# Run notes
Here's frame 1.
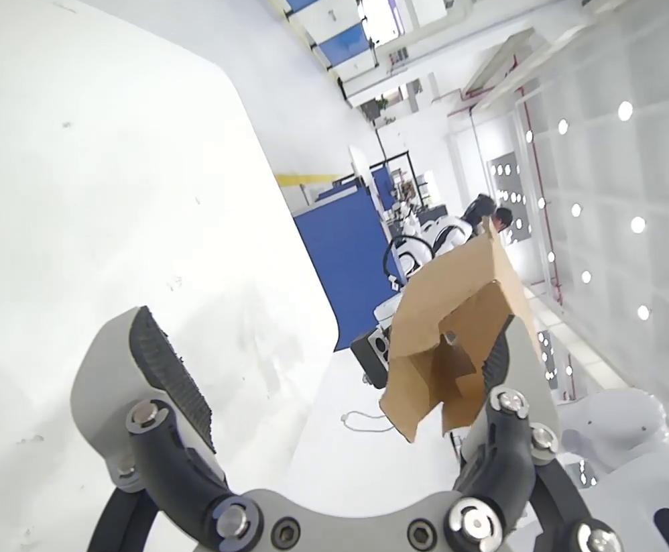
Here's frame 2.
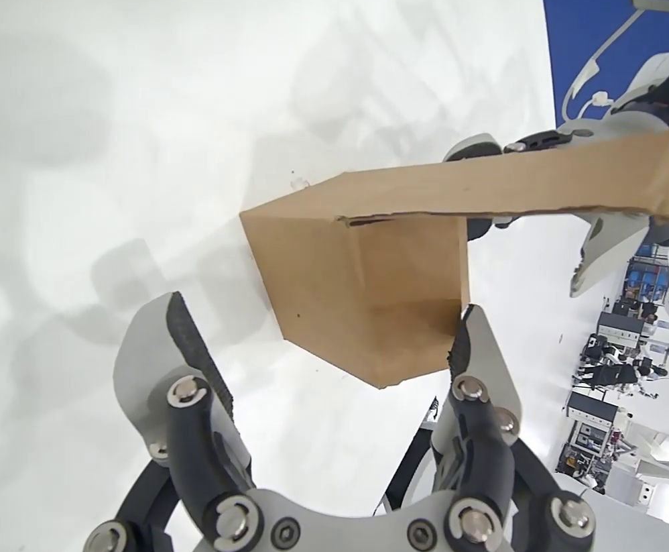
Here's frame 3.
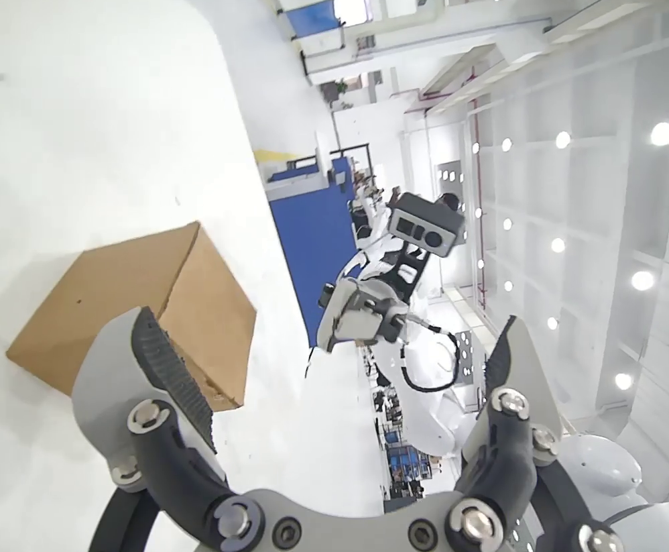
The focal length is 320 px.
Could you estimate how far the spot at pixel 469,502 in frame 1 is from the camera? 55 mm
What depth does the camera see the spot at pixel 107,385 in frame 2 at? 138 mm
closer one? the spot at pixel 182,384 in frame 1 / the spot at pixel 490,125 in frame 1 The spot at pixel 182,384 in frame 1
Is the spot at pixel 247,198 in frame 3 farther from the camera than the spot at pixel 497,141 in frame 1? No
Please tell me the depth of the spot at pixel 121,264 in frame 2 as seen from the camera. 137 mm
